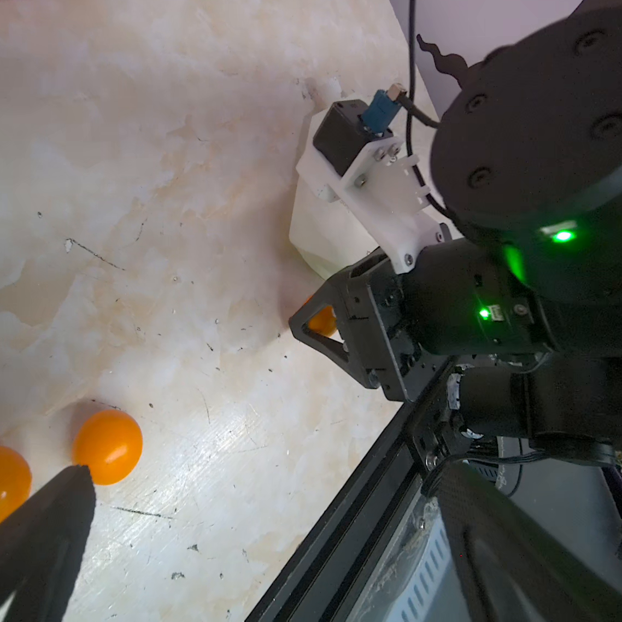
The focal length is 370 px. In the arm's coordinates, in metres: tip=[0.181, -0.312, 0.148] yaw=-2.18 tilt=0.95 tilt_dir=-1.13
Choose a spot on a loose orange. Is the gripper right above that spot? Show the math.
Loose orange: pixel (109, 445)
Where the gripper would land: (130, 450)
Error right in the image ≈ -0.010 m
Error up in the image ≈ 0.003 m
Image right, in the arm's axes = (cos(yaw), sin(yaw)) = (cos(-2.18), sin(-2.18)) = (-0.572, -0.820)
Image up, in the arm's axes = (-sin(yaw), cos(yaw)) = (0.820, -0.572)
Move = error right * image right + error up * image up = -0.010 * (-0.572, -0.820) + 0.003 * (0.820, -0.572) = (0.008, 0.006) m
New position = tip + move = (0.181, -0.312) + (0.008, 0.006) = (0.189, -0.306) m
Length of the move = sqrt(0.008^2 + 0.006^2) = 0.010 m
Lined up (within 0.02 m)? 0.010 < 0.02, so yes
